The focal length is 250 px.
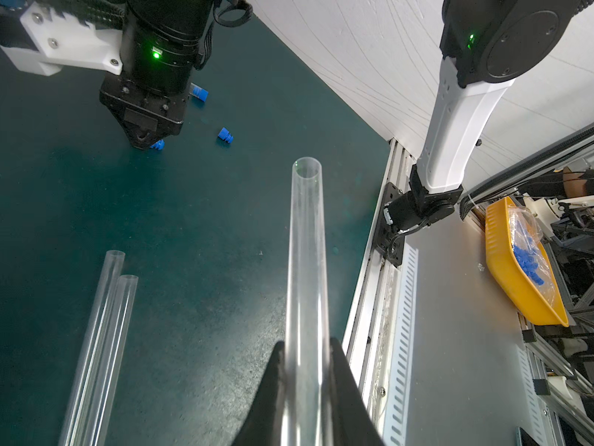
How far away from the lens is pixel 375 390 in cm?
34.1

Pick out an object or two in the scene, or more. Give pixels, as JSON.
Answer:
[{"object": "clear test tube", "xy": [305, 251]}]

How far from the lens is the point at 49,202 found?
0.246 metres

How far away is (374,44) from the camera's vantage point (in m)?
0.602

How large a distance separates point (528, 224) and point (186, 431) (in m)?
0.980

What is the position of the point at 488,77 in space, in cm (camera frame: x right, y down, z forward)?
(18.6, -13.2, 23.3)

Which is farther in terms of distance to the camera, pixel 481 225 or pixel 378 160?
pixel 481 225

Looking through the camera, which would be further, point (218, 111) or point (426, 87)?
point (426, 87)

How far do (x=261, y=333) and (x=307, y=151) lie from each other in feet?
1.059

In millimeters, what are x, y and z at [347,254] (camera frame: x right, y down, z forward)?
(86, 50, 425)

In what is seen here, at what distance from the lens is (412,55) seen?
0.587m

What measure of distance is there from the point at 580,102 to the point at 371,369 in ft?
2.352

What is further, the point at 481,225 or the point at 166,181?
the point at 481,225

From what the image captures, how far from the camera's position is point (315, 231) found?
0.350 ft

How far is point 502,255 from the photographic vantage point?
631mm

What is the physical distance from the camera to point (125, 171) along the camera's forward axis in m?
0.294

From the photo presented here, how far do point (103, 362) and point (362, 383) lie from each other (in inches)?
11.48

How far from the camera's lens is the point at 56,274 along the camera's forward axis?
0.228 metres
